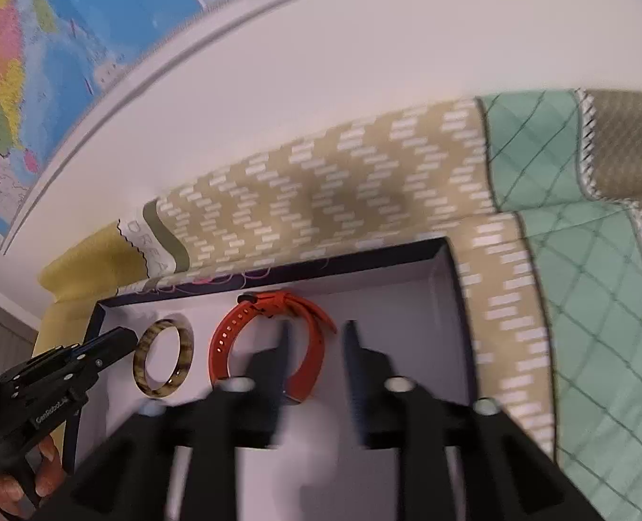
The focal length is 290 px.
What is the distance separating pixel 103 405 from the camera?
7.25 inches

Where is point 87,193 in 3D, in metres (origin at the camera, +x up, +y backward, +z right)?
(0.075, -0.243, -0.262)

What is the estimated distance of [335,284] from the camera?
0.502 ft

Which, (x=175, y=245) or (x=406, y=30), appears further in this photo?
(x=175, y=245)

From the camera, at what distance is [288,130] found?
19.3 centimetres

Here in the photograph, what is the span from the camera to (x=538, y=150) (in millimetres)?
151

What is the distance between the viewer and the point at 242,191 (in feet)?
0.698

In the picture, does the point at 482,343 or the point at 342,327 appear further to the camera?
the point at 342,327

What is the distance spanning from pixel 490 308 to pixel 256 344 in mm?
129

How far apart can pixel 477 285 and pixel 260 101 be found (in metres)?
0.176

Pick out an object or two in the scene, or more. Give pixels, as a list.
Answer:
- map [30,70]
- orange band [314,316]
- bangle [186,345]

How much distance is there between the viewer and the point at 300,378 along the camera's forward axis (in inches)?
4.98

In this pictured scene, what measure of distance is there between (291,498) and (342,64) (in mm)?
245

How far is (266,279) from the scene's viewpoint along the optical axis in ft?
0.519

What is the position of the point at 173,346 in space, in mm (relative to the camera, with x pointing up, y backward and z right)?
(-64, -188, -108)

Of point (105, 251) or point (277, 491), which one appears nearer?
point (277, 491)

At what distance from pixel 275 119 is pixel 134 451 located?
0.202 metres

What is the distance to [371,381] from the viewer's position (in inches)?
3.26
